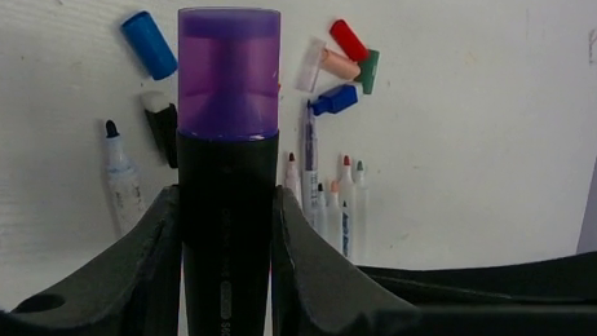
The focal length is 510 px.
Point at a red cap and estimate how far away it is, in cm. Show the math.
Position in the image: (341, 32)
Endpoints: (333, 23), (364, 60)
Apparent span = sqrt((364 - 333)^2 + (60 - 23)^2) = 48 px
Actual span: about 3.3 cm
Depth = focal length * actual span / apparent span = 510 * 3.3 / 48 = 35.1 cm
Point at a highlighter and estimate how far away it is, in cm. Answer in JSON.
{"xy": [229, 45], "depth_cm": 11.9}
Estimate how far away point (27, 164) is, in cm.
22.3
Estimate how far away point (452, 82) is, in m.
0.42
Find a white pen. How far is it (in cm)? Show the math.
Position in the image: (123, 177)
Endpoints: (107, 180), (138, 174)
Apparent span = sqrt((138 - 107)^2 + (180 - 174)^2) = 32 px
Actual span: about 1.4 cm
Depth = focal length * actual span / apparent span = 510 * 1.4 / 32 = 22.3 cm
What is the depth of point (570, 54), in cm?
56.2
